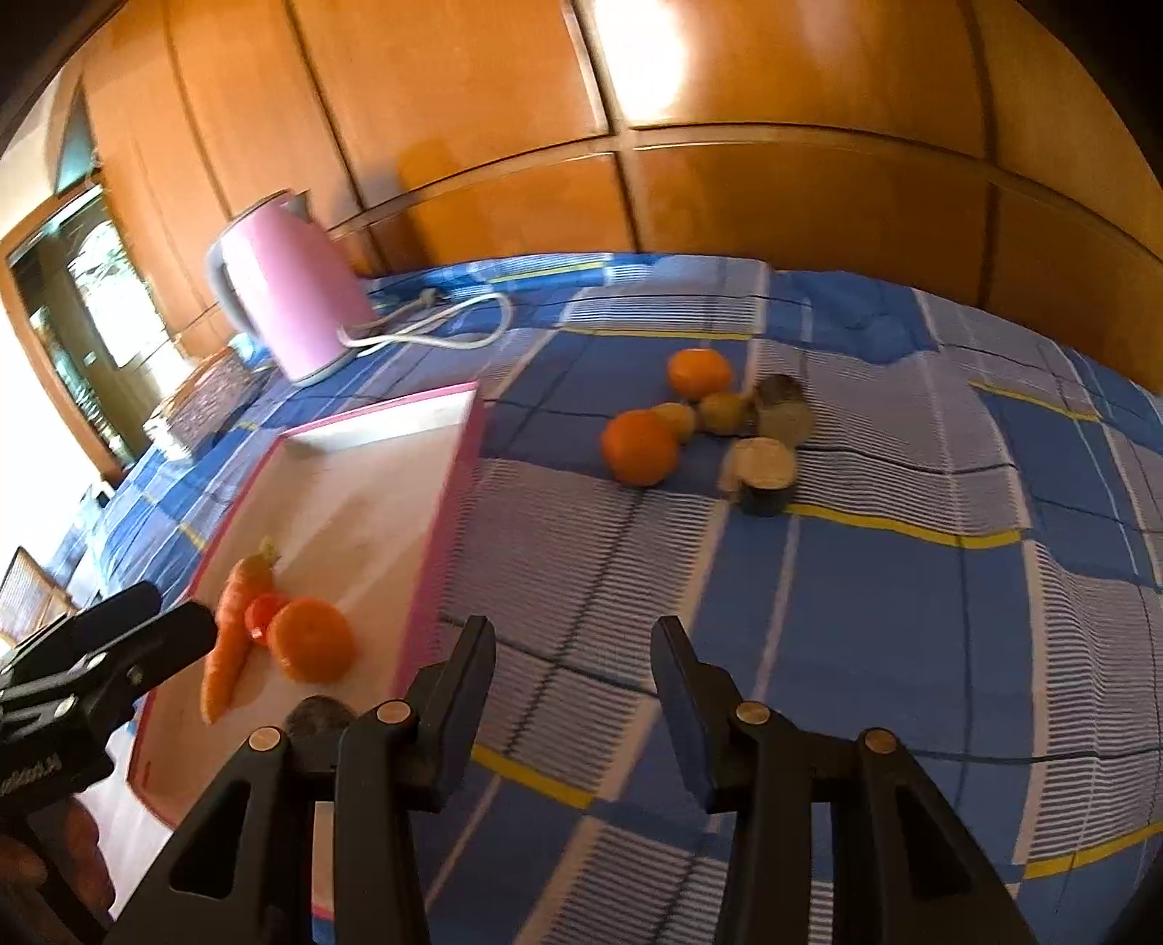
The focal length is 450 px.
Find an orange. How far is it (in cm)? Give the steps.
Pixel: (640, 448)
Opposite edges: (620, 414), (659, 481)
Size in the image = √((659 - 620)² + (481 - 414)²) = 78 px
Actual size ≈ 3.9 cm
Distance = focal length · actual size / size in the image = 450 · 3.9 / 78 = 22.5 cm
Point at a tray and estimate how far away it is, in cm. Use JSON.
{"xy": [357, 496], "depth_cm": 27.4}
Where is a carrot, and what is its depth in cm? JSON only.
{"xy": [252, 578], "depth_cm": 20.6}
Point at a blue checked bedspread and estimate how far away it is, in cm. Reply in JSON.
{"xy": [927, 467], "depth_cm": 19.0}
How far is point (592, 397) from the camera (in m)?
0.294
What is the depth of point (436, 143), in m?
0.386
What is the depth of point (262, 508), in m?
0.283
